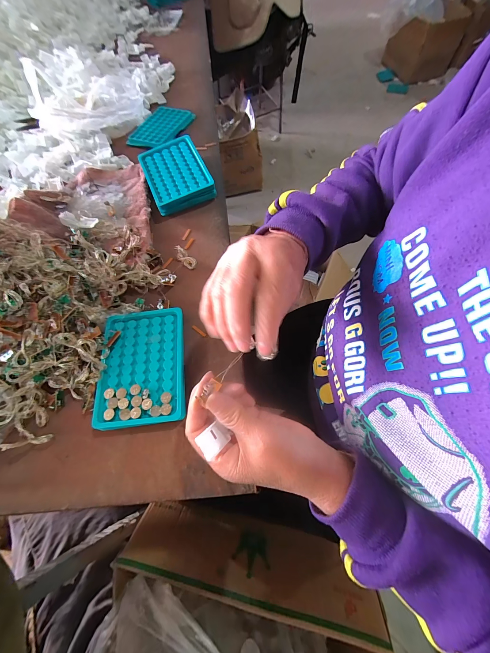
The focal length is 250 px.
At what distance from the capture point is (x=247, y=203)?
1437 millimetres

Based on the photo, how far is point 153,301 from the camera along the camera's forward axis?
13.02 inches

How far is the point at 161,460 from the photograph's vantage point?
25.7 cm

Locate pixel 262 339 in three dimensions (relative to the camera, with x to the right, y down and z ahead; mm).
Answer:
(11, 8, 180)

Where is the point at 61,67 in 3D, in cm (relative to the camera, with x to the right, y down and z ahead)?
(-41.6, -58.4, 53.4)

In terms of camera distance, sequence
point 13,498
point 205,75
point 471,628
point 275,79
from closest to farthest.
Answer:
point 471,628 → point 13,498 → point 205,75 → point 275,79

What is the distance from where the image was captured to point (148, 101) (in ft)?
1.744

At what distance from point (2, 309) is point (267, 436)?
292 millimetres

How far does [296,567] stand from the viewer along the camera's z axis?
430mm

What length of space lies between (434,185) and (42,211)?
1.498 feet

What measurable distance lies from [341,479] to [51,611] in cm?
72.3

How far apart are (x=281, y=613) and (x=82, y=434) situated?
1.275 ft

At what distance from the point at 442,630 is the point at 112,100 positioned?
0.856 metres

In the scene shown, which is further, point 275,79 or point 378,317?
point 275,79

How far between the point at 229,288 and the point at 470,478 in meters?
0.187

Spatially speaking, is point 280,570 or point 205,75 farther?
point 205,75

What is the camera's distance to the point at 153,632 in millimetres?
305

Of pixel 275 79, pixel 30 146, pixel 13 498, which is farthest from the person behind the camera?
pixel 275 79

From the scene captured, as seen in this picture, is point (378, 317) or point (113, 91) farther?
point (113, 91)

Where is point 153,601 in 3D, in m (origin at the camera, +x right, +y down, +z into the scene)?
(-0.121, 0.359, 0.331)

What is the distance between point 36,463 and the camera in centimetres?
26.3

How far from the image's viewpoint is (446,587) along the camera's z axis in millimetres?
185

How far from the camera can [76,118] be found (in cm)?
40.4
